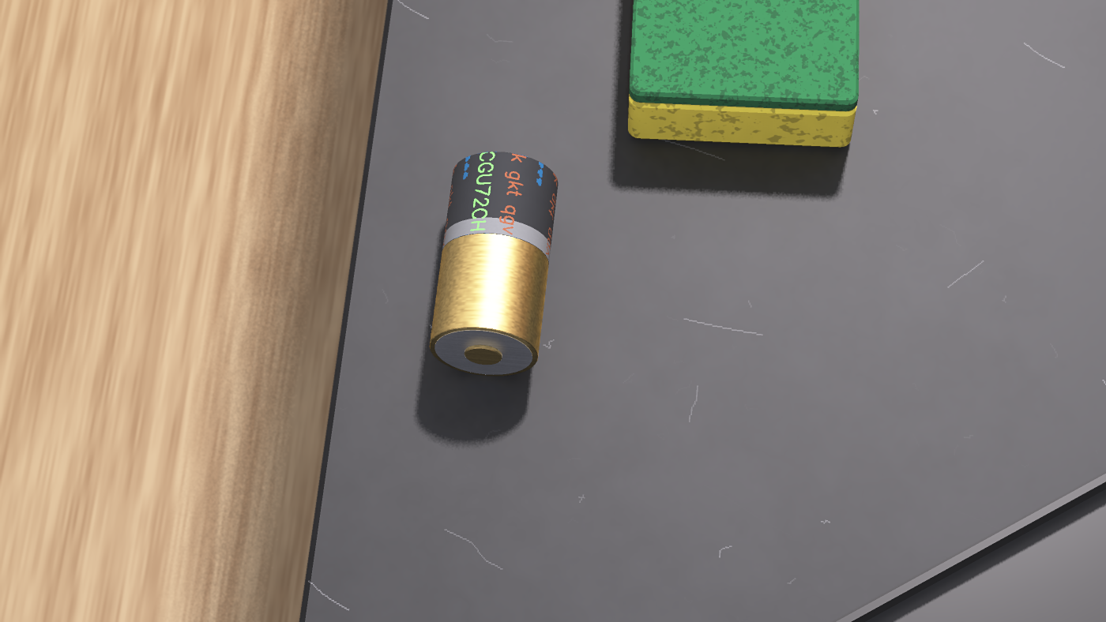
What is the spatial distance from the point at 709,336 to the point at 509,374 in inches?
2.49

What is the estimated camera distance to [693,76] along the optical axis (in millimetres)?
896

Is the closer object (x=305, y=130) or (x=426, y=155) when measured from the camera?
(x=426, y=155)

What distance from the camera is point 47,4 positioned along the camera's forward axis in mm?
1681

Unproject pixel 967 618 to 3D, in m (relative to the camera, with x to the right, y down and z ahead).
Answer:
(0.121, 0.090, 0.841)

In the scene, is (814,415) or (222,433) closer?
(814,415)

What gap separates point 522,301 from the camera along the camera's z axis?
860mm

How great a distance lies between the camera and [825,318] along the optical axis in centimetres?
89.0

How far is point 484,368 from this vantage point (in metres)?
0.876

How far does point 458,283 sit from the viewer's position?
86.2 centimetres

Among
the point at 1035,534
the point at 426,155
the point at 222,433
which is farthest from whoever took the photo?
the point at 222,433

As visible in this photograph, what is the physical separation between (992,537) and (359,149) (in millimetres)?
841

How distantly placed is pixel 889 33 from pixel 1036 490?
0.545 feet

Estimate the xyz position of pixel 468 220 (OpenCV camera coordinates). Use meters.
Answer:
(-0.025, -0.027, 0.871)

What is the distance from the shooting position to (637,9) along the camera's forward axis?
907 millimetres

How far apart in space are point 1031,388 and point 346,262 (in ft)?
2.531

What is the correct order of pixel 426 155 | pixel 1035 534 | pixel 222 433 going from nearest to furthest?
pixel 1035 534, pixel 426 155, pixel 222 433

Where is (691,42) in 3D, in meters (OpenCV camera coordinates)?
(0.043, -0.084, 0.902)

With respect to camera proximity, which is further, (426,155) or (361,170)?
(361,170)

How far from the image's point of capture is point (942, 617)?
842 millimetres

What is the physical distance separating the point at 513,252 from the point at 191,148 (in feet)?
2.621

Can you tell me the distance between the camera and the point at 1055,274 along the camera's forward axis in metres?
0.896

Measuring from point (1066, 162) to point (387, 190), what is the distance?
21.6 centimetres
